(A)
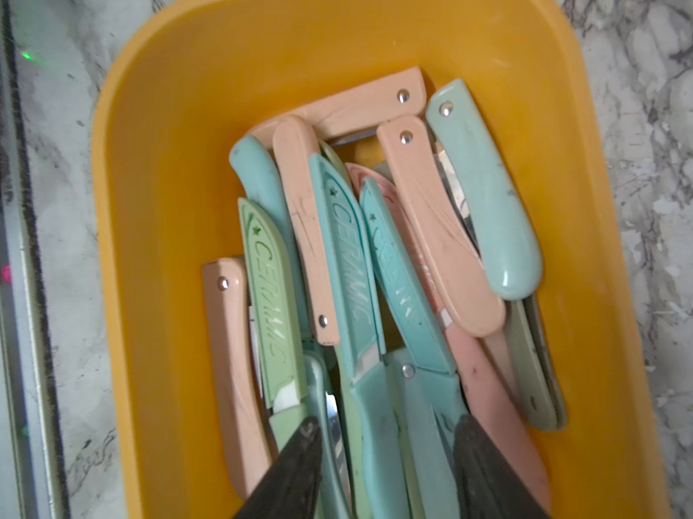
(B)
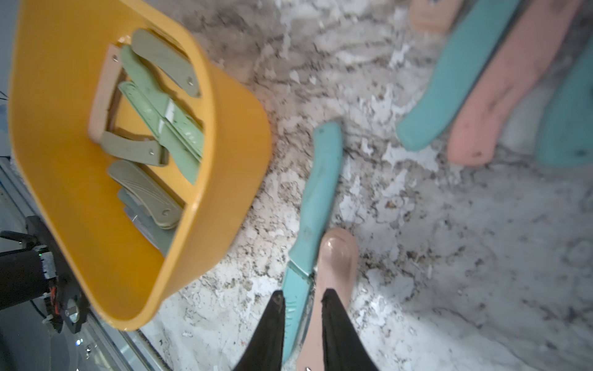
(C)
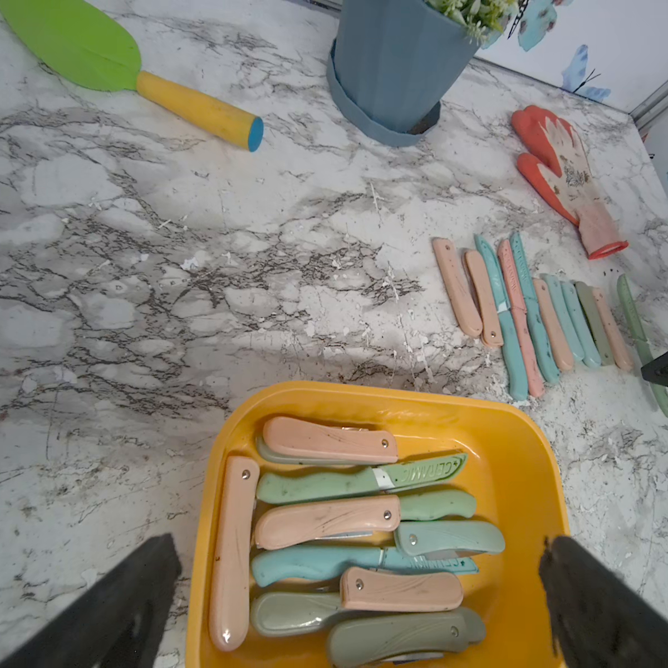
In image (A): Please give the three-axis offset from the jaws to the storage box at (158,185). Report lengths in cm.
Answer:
left 8.8, up 6.2 and forward 5.5
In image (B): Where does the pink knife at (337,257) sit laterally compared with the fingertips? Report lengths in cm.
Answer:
right 2.2
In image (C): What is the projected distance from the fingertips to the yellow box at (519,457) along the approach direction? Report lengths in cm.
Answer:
15.3
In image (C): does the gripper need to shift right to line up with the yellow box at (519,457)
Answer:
Yes.
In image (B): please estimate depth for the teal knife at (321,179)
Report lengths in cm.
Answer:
11.9
